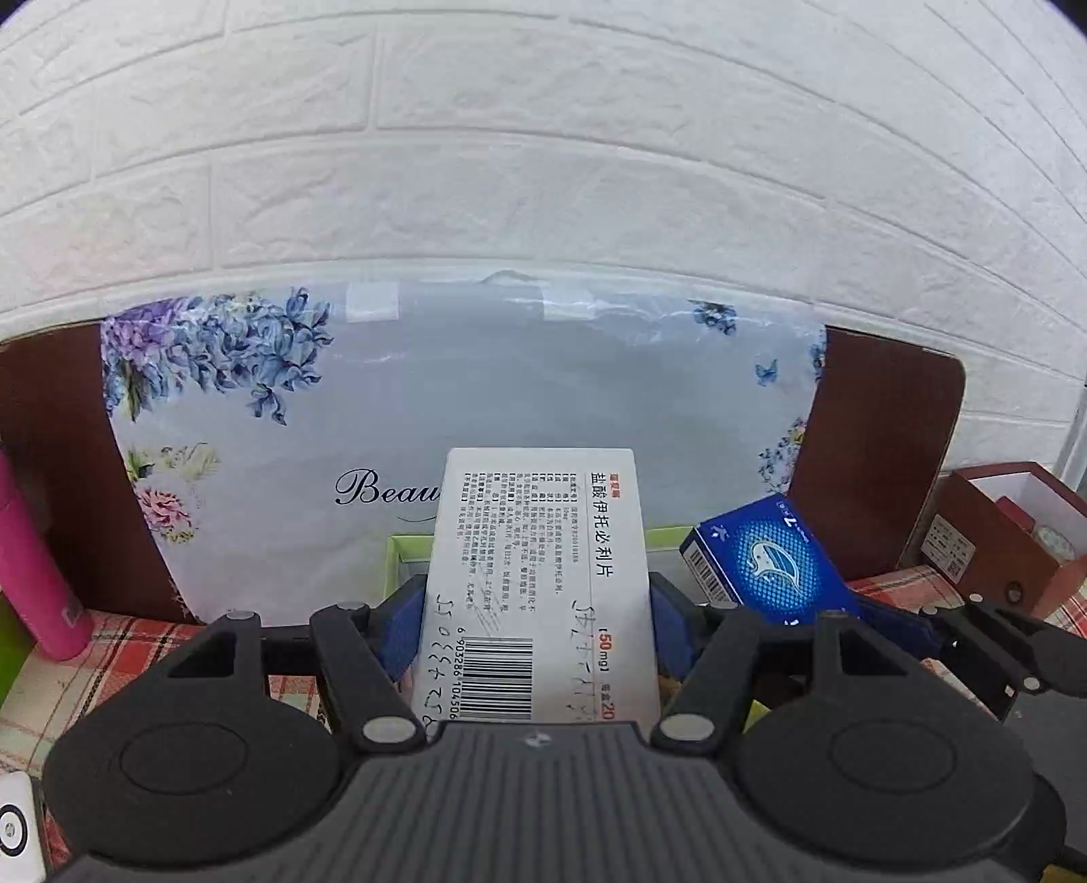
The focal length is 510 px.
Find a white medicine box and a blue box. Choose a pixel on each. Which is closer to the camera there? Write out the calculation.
White medicine box: at (543, 564), depth ≈ 14.2 cm
Blue box: at (768, 564), depth ≈ 18.2 cm
Compare the depths: 14.2 < 18.2
Closer to the camera: white medicine box
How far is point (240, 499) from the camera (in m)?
0.291
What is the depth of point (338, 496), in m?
0.303
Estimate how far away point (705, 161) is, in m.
0.259
